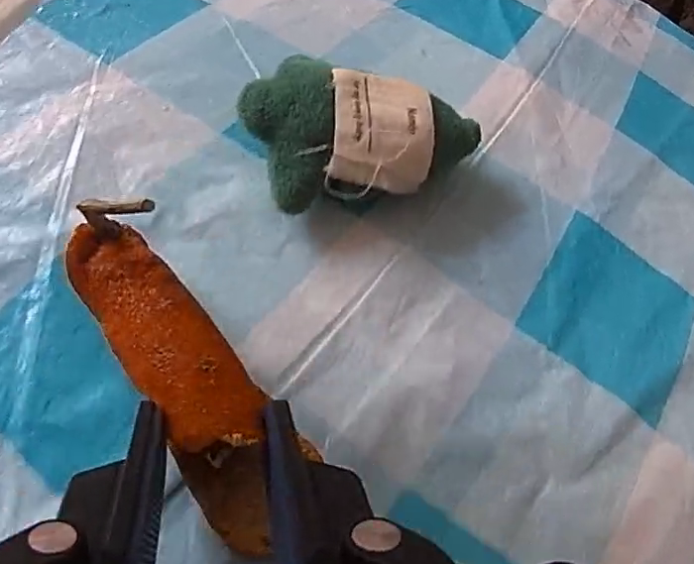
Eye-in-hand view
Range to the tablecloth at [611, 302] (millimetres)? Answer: 179 mm.
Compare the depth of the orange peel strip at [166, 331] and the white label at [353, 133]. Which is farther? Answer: The white label, by depth.
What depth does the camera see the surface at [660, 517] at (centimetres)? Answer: 14.3 cm from the camera.
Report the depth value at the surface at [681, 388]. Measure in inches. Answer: 6.5 in or so.
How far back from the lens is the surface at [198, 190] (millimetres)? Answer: Roughly 176 mm from the viewpoint.
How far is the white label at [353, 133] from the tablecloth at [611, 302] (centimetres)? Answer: Close to 9.5 cm.
